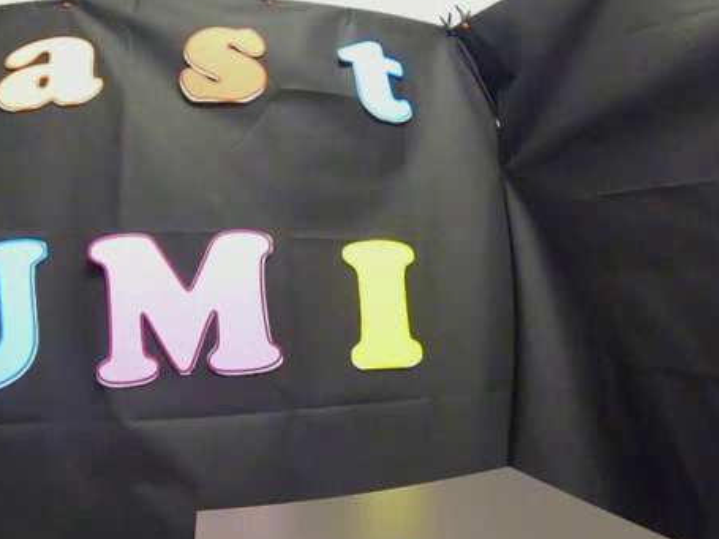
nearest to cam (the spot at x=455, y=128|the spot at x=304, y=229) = spot at x=304, y=229
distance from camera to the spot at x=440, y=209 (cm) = 117.7
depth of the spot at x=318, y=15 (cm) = 120.8
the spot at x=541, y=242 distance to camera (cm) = 115.6
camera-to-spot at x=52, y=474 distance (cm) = 72.0
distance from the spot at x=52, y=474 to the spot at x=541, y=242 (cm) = 115.5
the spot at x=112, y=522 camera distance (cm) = 74.2
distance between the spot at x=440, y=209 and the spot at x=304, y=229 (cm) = 33.3
